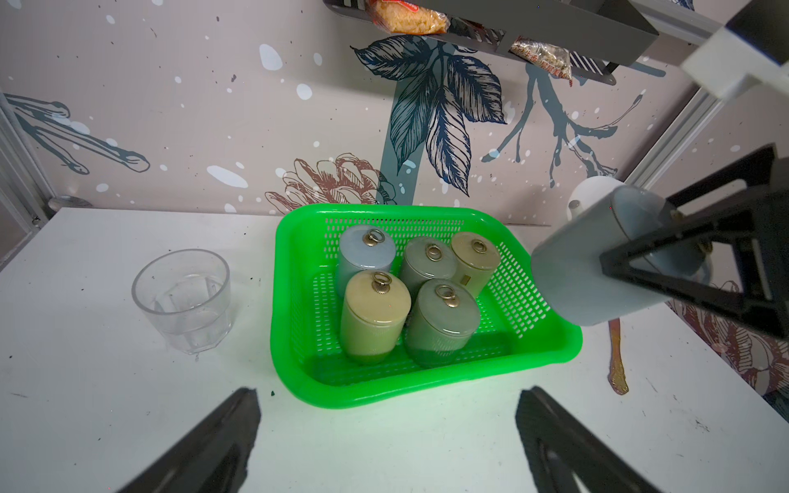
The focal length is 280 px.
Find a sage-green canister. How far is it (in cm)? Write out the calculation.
Pixel: (376, 303)
Endpoints: (365, 363), (383, 271)
Size in pixels = sqrt((383 - 365)^2 + (363 - 271)^2) = 94 px
True size ≈ 10.9 cm
Depth = focal length * true size / size in pixels = 280 * 10.9 / 94 = 32.5 cm
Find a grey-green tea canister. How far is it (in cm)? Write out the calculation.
Pixel: (368, 250)
Endpoints: (337, 267), (390, 237)
Size in pixels = sqrt((390 - 337)^2 + (267 - 237)^2) = 61 px
True size ≈ 8.0 cm
Depth = focal length * true size / size in pixels = 280 * 8.0 / 61 = 36.7 cm
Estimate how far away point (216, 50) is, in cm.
37.5
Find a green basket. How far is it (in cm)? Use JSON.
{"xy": [524, 337], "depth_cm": 40.8}
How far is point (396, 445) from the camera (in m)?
0.301
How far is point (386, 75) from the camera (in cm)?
44.7
